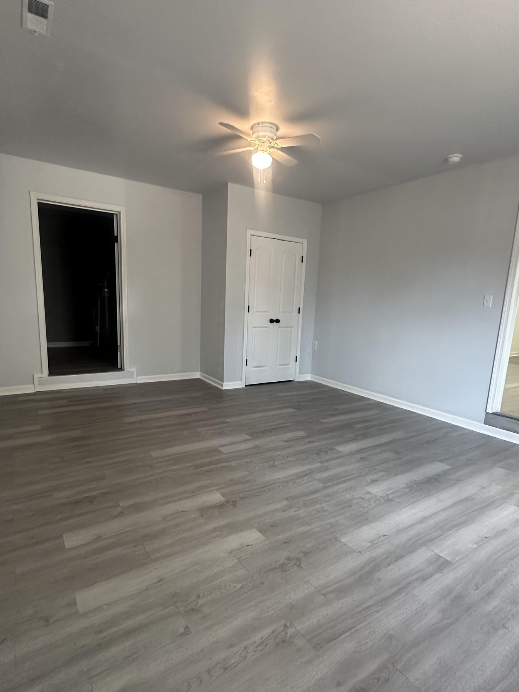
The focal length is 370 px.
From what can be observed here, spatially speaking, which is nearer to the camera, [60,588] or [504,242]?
[60,588]

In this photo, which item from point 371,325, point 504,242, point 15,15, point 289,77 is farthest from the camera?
point 371,325

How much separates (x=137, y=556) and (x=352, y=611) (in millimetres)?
1047

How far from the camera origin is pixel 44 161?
432cm

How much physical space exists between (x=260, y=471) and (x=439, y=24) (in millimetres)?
2857

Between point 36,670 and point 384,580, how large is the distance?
1.46m

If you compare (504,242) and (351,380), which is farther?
(351,380)

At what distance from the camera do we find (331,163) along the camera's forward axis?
3.97m

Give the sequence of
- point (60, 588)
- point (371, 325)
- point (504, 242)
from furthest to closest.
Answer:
point (371, 325)
point (504, 242)
point (60, 588)

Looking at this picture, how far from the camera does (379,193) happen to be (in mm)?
4898

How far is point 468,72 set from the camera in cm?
243

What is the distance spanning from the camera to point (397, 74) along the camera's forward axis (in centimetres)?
247

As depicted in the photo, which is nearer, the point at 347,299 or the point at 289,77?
the point at 289,77

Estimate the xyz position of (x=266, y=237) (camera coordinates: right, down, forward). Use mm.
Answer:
(92, -1504, 5253)

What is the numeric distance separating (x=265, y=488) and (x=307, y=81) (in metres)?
2.73

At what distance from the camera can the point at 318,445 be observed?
3243 millimetres

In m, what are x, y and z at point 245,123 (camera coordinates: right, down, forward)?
(-0.12, -1.81, 3.13)

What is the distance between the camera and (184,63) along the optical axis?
2.38m

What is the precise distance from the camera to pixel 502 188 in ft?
12.2

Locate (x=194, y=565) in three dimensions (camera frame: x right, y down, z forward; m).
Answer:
(-0.32, 1.08, 1.72)

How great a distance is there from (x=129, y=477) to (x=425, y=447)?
2.60 metres

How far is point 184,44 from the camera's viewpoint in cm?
222

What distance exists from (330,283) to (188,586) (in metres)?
4.75
